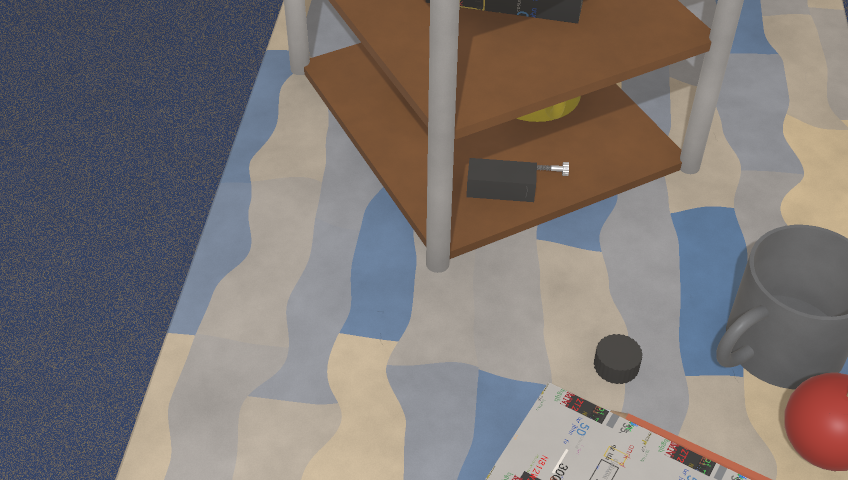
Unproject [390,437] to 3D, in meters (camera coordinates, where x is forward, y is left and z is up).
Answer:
(0.799, 0.024, -0.141)

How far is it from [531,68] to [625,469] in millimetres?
311

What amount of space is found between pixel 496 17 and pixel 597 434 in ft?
1.141

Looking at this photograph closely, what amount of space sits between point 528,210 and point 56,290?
1099 mm

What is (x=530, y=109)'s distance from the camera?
83.6cm

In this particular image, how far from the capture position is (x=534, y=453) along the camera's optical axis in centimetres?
75.3

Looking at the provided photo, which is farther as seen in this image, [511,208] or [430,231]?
[511,208]

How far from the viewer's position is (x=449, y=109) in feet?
2.557

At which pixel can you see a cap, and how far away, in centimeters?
(617, 358), 82.7 centimeters

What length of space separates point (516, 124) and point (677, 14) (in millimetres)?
179

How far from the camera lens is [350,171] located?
98.3cm

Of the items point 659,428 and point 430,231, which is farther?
point 430,231

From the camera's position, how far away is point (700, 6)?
115.4 centimetres

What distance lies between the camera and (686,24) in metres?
0.900

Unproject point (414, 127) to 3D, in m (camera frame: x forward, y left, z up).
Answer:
(1.010, 0.009, 0.101)

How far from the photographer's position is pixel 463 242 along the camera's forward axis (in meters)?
0.915

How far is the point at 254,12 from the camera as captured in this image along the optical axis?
90.92 inches

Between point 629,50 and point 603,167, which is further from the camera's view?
point 603,167
